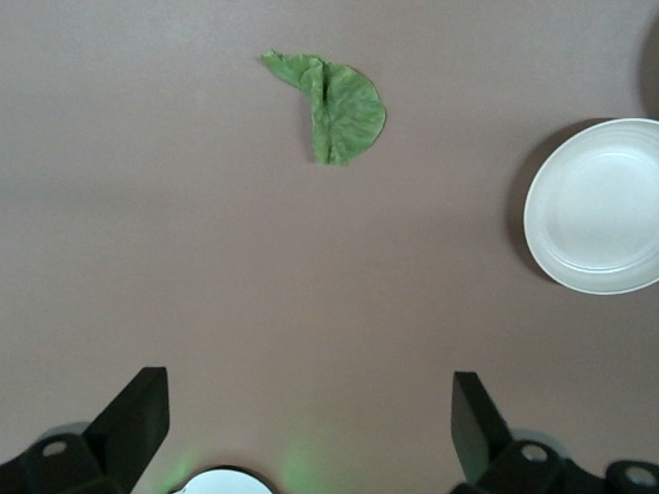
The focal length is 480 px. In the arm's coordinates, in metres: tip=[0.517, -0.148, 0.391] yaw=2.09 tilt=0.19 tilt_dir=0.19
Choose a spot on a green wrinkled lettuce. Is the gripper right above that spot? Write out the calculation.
Green wrinkled lettuce: at (346, 105)
Spot straight below the gripper: (353, 175)
Offset right in the image ≈ -0.005 m
Offset up in the image ≈ 0.079 m
Image right, in the arm's axes = (cos(yaw), sin(yaw)) = (cos(2.09), sin(2.09)) = (-0.496, 0.868)
Image up, in the arm's axes = (-sin(yaw), cos(yaw)) = (-0.868, -0.496)
Move = offset right * image right + offset up * image up = -0.005 * (-0.496, 0.868) + 0.079 * (-0.868, -0.496) = (-0.066, -0.044) m
Target = tip + move = (0.517, -0.148) + (-0.066, -0.044) = (0.451, -0.192) m
Length of the move = sqrt((-0.066)^2 + (-0.044)^2) = 0.079 m
Lined up (within 0.02 m)? 0.079 >= 0.02, so no
